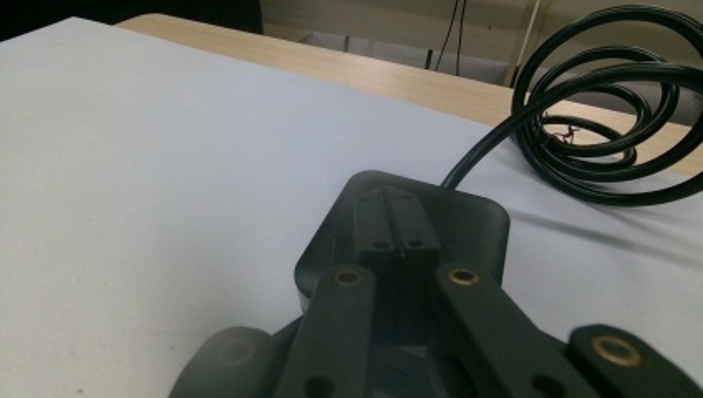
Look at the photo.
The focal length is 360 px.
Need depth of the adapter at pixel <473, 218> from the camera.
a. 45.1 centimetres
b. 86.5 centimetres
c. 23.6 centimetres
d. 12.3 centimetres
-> d
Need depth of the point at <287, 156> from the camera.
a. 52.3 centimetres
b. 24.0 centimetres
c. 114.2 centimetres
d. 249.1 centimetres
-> b
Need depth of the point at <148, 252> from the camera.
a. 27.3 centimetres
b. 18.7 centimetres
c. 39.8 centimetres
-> b
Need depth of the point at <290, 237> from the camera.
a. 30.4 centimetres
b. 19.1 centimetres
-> b
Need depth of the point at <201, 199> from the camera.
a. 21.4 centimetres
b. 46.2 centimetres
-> a
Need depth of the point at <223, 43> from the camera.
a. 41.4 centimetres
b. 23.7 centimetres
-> a
